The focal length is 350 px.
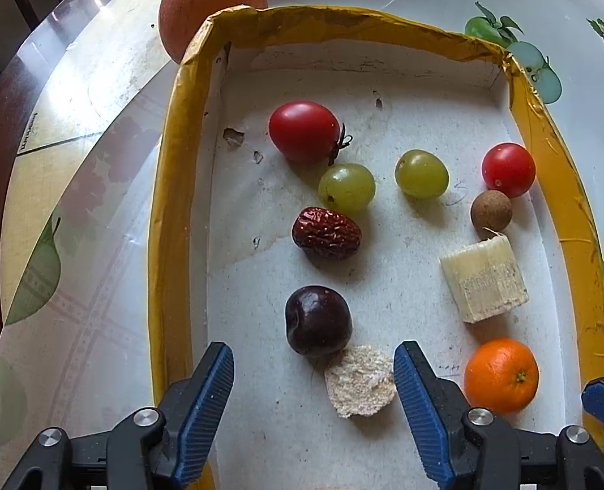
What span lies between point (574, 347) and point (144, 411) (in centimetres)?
19.5

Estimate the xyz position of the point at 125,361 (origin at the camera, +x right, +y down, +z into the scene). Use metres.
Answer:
(-0.084, 0.055, 0.144)

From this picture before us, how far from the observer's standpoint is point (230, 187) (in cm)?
16.6

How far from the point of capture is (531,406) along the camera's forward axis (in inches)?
5.36

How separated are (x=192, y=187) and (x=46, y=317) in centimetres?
9.1

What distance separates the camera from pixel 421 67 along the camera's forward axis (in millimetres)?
191

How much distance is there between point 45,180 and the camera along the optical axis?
20.8cm

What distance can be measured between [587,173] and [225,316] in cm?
25.9

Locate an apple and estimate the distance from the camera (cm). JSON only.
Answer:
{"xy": [211, 9], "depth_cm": 15.2}

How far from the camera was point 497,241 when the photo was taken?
0.130 m

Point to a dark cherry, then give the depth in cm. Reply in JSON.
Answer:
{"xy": [318, 320], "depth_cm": 12.7}

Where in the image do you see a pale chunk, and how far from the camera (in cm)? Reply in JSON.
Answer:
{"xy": [359, 381], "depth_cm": 12.8}

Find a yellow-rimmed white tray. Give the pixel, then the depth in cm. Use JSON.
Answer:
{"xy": [171, 170], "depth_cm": 11.9}

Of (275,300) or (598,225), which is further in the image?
(598,225)

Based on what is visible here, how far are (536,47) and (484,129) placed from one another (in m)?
0.126

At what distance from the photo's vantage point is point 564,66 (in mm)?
204

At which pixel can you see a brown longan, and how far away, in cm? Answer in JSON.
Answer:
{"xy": [491, 210], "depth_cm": 15.0}

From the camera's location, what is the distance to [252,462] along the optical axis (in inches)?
5.02

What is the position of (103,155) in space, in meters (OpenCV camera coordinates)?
(-0.106, -0.049, 0.161)

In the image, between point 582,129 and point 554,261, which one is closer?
point 554,261

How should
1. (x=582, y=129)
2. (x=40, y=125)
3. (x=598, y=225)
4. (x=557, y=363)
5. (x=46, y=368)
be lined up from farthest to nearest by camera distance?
1. (x=40, y=125)
2. (x=582, y=129)
3. (x=598, y=225)
4. (x=557, y=363)
5. (x=46, y=368)

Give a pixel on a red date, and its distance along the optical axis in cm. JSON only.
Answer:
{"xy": [327, 233], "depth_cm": 14.4}

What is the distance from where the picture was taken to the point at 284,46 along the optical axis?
174 mm
